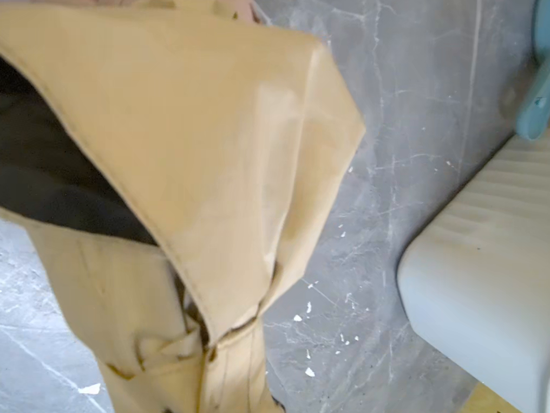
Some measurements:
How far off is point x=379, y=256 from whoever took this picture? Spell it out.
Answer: Thirty-seven centimetres
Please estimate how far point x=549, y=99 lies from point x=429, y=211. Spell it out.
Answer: Thirteen centimetres
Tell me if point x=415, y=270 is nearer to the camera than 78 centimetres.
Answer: Yes
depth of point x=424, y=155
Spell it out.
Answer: Thirty-six centimetres
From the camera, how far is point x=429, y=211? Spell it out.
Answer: Thirty-nine centimetres
